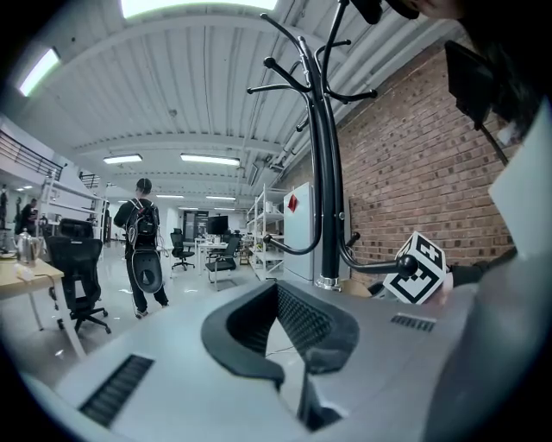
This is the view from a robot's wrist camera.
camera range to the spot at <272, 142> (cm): 255
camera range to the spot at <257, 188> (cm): 439
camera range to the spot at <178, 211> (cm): 393
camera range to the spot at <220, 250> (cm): 296
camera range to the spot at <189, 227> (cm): 405
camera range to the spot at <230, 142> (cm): 226
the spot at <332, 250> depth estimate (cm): 20
